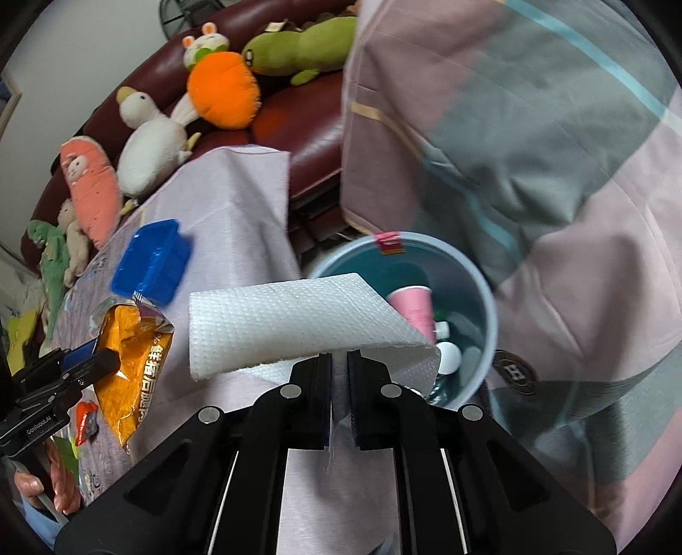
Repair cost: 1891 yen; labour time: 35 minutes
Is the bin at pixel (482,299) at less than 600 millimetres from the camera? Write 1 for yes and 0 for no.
1

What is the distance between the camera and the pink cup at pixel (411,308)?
360 millimetres from the camera.

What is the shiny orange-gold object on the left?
A snack wrapper

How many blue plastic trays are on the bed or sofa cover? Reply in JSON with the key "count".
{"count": 1}

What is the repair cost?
1891 yen

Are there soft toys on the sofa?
Yes, there are several soft toys on the sofa.

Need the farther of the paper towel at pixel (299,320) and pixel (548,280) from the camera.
Pixel (548,280).

